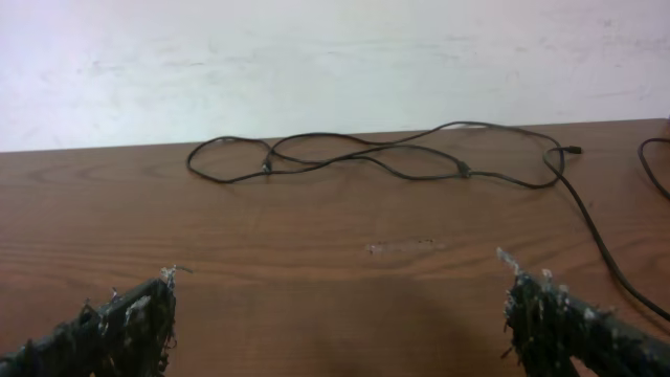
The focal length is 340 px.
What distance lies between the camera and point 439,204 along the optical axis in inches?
16.37

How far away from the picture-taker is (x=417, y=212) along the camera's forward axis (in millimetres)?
406

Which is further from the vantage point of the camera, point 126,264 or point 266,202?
point 266,202

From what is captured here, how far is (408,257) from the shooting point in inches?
13.50

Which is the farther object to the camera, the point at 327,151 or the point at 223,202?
the point at 327,151

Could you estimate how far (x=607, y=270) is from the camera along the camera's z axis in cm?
30.9

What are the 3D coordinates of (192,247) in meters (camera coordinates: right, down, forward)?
(-0.156, 0.068, 0.378)

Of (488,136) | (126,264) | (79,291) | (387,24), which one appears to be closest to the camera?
(79,291)

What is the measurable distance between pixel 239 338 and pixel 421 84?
0.474 metres

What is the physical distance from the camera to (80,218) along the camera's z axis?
1.452 ft

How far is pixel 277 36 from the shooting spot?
0.536 meters

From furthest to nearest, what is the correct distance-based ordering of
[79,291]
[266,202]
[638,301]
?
1. [266,202]
2. [79,291]
3. [638,301]

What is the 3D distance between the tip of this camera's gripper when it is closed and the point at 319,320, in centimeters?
20.6

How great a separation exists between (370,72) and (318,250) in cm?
33.5

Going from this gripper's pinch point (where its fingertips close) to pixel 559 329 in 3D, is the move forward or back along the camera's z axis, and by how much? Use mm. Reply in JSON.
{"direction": "back", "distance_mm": 24}

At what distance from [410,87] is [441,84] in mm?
50

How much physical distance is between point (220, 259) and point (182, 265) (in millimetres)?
39

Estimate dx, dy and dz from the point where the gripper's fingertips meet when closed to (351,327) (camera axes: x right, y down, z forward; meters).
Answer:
(0.016, 0.080, 0.184)

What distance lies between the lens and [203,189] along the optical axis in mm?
488

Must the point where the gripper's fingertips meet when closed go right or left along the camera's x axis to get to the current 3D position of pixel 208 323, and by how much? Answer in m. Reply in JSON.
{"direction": "left", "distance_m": 0.106}

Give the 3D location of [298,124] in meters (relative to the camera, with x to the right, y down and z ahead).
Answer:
(-0.059, -0.113, 0.611)

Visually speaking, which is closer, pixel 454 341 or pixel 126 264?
pixel 454 341

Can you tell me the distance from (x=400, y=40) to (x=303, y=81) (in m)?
0.170

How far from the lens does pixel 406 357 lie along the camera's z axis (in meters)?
0.252

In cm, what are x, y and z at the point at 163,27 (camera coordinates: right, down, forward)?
(-26.6, -25.2, 53.3)

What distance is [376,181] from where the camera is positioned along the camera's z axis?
472mm

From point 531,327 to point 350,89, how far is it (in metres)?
0.533
